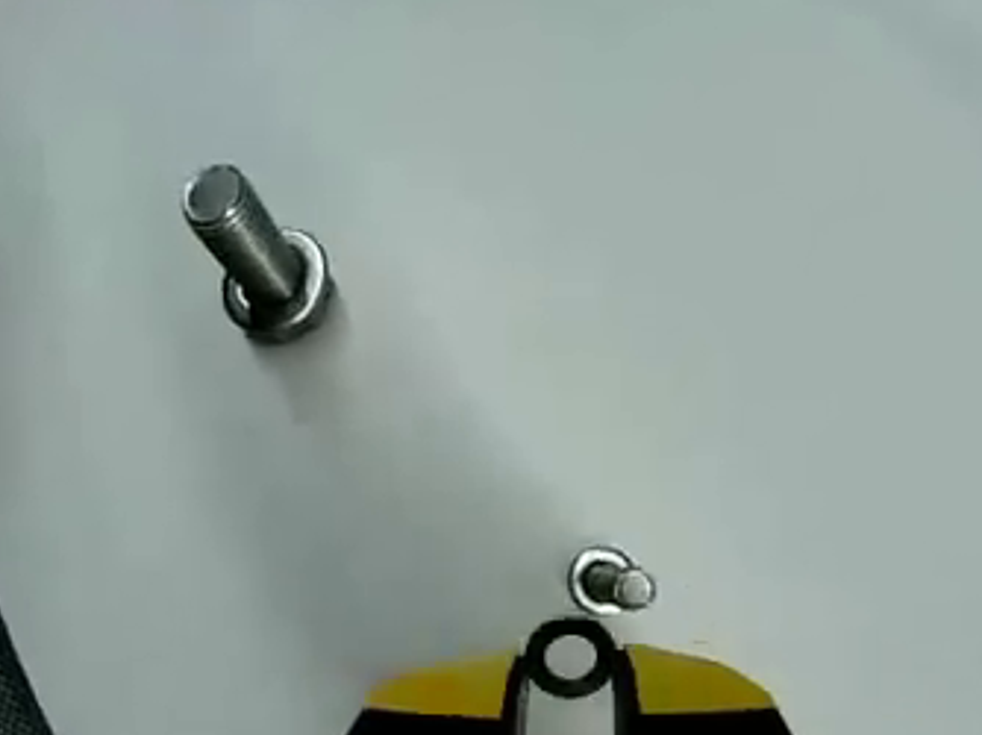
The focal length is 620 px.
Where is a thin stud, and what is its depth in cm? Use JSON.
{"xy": [604, 583], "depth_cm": 17.9}
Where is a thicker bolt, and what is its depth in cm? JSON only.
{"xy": [263, 251], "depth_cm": 15.7}
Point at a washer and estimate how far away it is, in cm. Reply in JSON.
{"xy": [571, 660], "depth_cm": 17.1}
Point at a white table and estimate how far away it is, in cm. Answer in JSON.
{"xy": [739, 119], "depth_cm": 23.4}
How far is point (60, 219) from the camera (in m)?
0.21
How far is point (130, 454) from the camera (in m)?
0.18
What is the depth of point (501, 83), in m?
0.23
